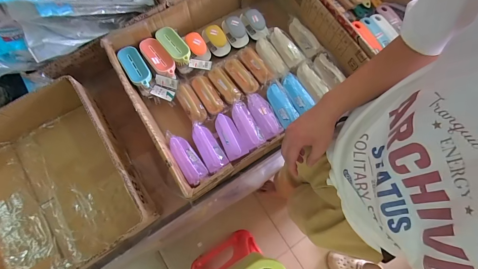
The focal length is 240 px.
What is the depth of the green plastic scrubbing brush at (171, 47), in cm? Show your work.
Opposite edges: (159, 29), (188, 64)
Actual size across the view ≈ 13.8 cm
Size in the image = √((188 − 159)² + (64 − 29)²) = 45 px
Distance = focal length × actual size / size in the image = 240 × 13.8 / 45 = 73.6 cm
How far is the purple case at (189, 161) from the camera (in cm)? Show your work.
Opposite edges: (167, 130), (199, 184)
Actual size across the view ≈ 16.7 cm
Size in the image = √((199 − 167)² + (184 − 130)²) = 63 px
Distance = focal length × actual size / size in the image = 240 × 16.7 / 63 = 63.6 cm
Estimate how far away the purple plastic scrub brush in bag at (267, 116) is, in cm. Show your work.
Opposite edges: (252, 93), (275, 136)
Actual size across the view ≈ 13.8 cm
Size in the image = √((275 − 252)² + (136 − 93)²) = 49 px
Distance = focal length × actual size / size in the image = 240 × 13.8 / 49 = 67.6 cm
